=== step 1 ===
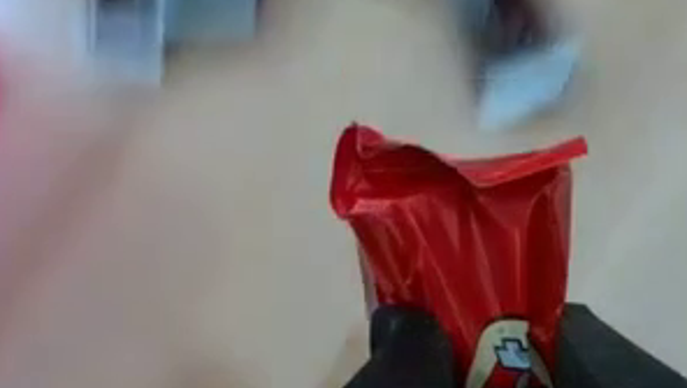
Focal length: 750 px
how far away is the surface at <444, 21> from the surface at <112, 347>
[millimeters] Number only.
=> 140
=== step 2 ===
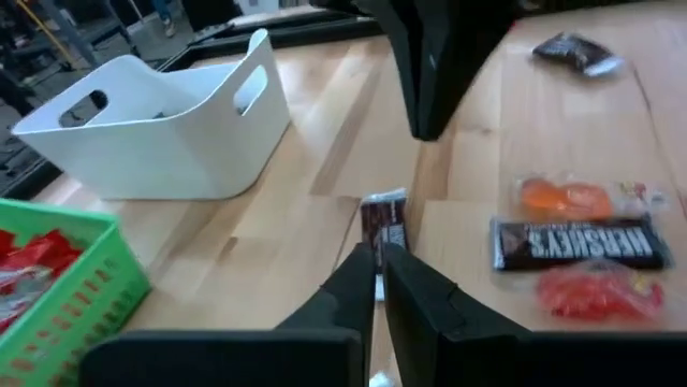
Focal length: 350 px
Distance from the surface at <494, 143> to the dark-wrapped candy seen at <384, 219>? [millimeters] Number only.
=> 103
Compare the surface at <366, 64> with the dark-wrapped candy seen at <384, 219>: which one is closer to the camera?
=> dark-wrapped candy seen at <384, 219>
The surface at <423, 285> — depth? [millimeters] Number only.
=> 75
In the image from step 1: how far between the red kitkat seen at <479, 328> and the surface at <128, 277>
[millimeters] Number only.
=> 159
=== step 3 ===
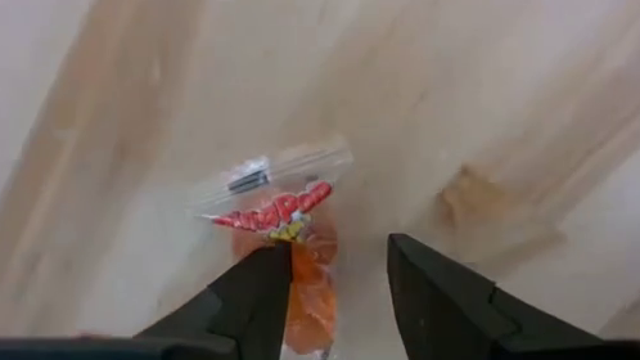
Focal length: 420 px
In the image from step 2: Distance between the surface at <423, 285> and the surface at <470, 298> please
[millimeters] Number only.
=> 10
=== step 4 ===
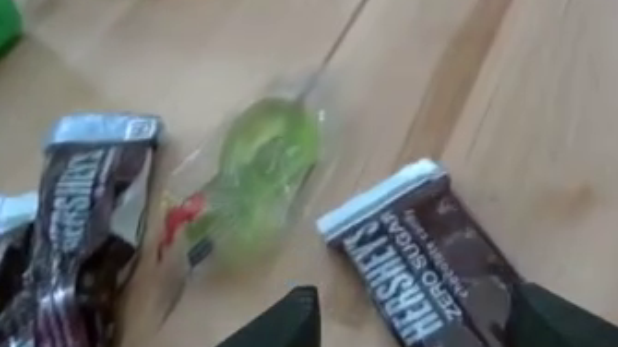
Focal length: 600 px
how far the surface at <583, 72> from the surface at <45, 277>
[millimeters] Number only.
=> 138
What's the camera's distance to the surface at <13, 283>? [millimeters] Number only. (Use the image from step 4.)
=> 143
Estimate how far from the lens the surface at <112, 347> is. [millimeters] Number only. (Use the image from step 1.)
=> 226
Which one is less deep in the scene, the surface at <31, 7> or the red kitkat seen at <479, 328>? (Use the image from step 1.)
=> red kitkat seen at <479, 328>
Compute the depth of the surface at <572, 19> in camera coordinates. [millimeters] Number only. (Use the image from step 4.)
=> 160
